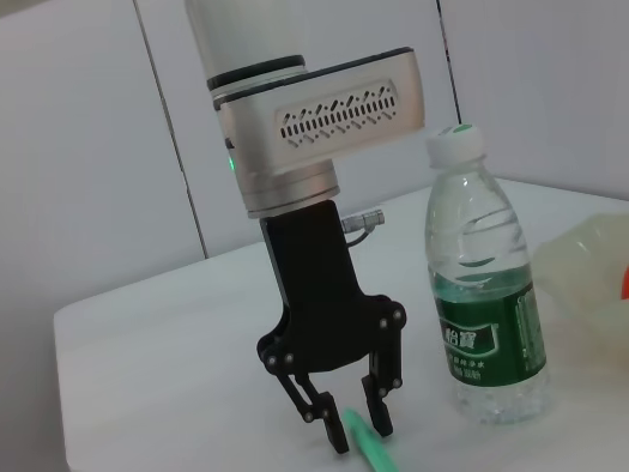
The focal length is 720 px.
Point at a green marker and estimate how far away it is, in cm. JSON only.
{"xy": [368, 443], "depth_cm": 42.5}
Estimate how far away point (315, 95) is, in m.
0.368
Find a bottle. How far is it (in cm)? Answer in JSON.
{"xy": [479, 294], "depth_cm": 41.6}
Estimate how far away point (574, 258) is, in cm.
55.6
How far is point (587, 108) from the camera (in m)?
0.845
